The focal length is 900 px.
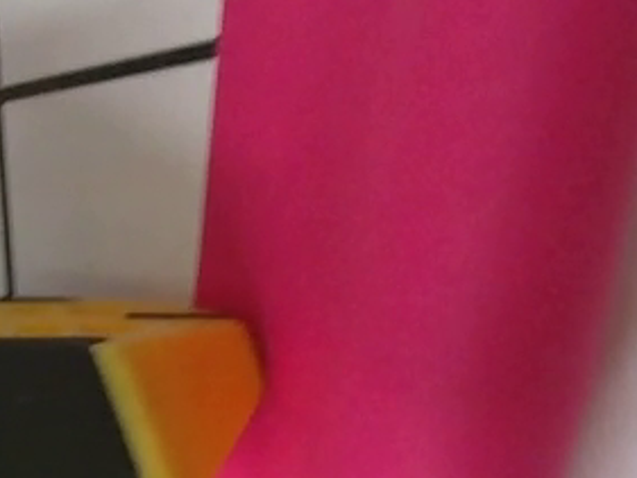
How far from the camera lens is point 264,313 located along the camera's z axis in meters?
0.171

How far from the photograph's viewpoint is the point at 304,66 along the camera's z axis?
163 mm

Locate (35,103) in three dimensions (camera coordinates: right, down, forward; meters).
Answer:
(-0.067, -0.032, 0.207)

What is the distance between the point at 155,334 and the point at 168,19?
6.9cm

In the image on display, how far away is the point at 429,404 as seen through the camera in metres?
0.139

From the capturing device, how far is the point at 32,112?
0.207 m

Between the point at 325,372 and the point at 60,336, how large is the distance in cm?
4.7

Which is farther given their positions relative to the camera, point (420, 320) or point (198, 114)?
point (198, 114)

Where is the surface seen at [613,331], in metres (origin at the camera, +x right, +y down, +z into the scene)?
(0.042, 0.014, 0.135)

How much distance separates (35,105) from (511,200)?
124 millimetres

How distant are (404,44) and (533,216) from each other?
0.113 feet

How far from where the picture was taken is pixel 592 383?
136mm

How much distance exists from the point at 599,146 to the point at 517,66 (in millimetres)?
15

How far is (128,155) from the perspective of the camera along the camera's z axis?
0.624 ft

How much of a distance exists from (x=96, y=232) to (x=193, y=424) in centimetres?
6.6

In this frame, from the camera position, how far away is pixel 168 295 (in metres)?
0.186

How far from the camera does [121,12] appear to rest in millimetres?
188

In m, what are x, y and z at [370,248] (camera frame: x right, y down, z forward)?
(0.008, 0.002, 0.148)

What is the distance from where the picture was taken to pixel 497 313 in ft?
0.432
